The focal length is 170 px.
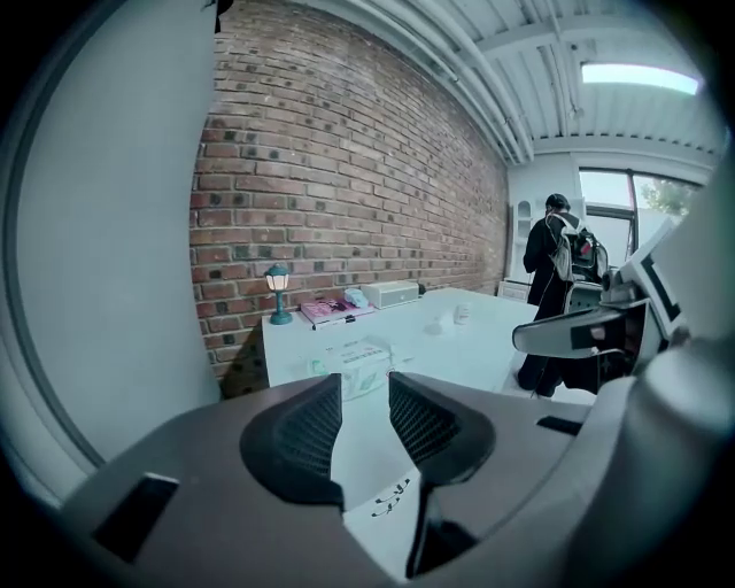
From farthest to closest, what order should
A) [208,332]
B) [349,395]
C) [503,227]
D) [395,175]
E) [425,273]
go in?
[503,227], [425,273], [395,175], [208,332], [349,395]

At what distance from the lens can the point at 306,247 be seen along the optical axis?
61.4 centimetres

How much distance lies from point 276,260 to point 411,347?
51.5cm

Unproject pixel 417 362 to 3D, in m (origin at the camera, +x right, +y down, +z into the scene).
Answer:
(0.111, 0.154, 0.344)

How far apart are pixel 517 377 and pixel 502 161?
3098 millimetres

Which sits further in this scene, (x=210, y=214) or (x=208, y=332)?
(x=208, y=332)

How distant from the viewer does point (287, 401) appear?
71 mm

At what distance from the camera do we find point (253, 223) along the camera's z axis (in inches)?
19.38

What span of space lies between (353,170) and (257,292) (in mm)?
618

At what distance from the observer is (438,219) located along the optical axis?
40.80 inches

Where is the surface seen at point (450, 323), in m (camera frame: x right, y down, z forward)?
(0.256, 0.100, 0.482)

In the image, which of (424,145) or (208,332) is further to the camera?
(424,145)

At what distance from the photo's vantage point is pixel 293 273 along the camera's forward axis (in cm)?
60.6

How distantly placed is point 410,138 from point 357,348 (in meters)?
1.122

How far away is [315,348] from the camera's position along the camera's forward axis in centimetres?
38.9

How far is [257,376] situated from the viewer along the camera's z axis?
0.580 m

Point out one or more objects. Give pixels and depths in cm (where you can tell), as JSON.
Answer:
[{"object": "person", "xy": [554, 288]}, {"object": "pack", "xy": [354, 362], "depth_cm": 27.7}]

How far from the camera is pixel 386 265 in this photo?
33.65 inches
